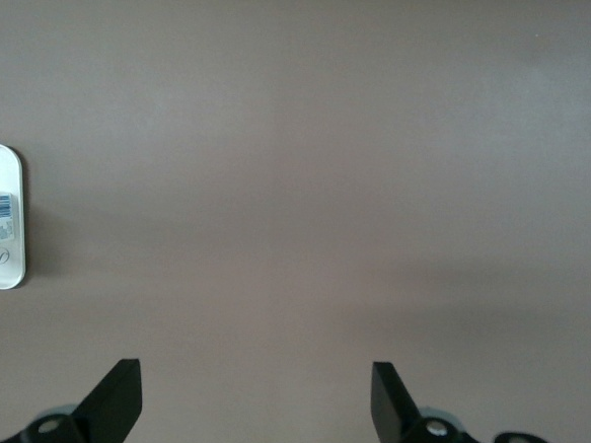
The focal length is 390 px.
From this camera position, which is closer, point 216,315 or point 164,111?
point 164,111

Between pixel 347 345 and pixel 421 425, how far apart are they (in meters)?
0.525

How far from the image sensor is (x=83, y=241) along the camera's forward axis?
59.2cm

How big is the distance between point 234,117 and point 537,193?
45.5cm

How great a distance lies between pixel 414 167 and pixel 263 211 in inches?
9.02

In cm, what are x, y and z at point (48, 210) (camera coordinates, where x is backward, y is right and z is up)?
(-58.5, -37.7, 1.7)

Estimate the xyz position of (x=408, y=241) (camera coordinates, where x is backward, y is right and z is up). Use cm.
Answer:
(-58.8, 16.8, -3.0)

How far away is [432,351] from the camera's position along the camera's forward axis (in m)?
0.611

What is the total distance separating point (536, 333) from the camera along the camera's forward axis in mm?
606

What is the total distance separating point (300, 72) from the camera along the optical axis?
0.556 m

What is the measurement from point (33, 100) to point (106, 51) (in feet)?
0.434

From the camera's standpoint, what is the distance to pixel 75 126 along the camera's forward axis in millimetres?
568

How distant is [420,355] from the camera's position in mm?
612

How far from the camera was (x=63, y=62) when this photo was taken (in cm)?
55.6

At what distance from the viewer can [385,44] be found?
21.67 inches

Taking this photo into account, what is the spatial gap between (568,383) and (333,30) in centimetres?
64.6

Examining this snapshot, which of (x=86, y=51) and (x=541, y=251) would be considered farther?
(x=541, y=251)

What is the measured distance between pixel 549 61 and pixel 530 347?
16.62 inches

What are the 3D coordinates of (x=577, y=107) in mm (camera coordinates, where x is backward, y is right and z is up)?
(-561, 398, 160)

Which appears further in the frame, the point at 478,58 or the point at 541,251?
the point at 541,251

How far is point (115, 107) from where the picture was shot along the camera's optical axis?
56.4cm
